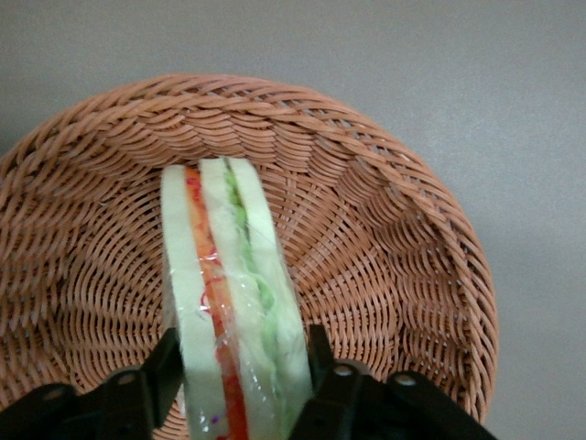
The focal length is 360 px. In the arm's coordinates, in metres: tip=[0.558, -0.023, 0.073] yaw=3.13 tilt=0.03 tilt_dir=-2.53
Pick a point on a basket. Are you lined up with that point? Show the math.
Basket: pixel (403, 237)
Going straight down, the gripper lands at: (269, 338)
Error right in the picture ≈ 0.074 m
Error up in the picture ≈ 0.039 m
Picture right, in the arm's axes = (cos(yaw), sin(yaw)) = (cos(3.13), sin(3.13)) = (-1.000, 0.012)
Picture up, in the arm's axes = (-sin(yaw), cos(yaw)) = (-0.012, -1.000)
Move = error right × picture right + error up × picture up = 0.074 × (-1.000, 0.012) + 0.039 × (-0.012, -1.000) = (-0.074, -0.038) m
New position = tip + move = (0.558, -0.023) + (-0.074, -0.038) = (0.484, -0.061) m
Distance to move = √((-0.074)² + (-0.038)²) = 0.083 m
Lined up (within 0.02 m)? 0.083 ≥ 0.02, so no
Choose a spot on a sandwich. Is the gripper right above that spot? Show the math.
Sandwich: pixel (234, 302)
Going straight down, the gripper lands at: (269, 338)
Error right in the picture ≈ -0.011 m
Error up in the picture ≈ 0.027 m
Picture right, in the arm's axes = (cos(yaw), sin(yaw)) = (cos(3.13), sin(3.13)) = (-1.000, 0.012)
Picture up, in the arm's axes = (-sin(yaw), cos(yaw)) = (-0.012, -1.000)
Move = error right × picture right + error up × picture up = -0.011 × (-1.000, 0.012) + 0.027 × (-0.012, -1.000) = (0.011, -0.027) m
New position = tip + move = (0.558, -0.023) + (0.011, -0.027) = (0.569, -0.050) m
Distance to move = √(0.011² + (-0.027)²) = 0.029 m
Lined up (within 0.02 m)? 0.029 ≥ 0.02, so no
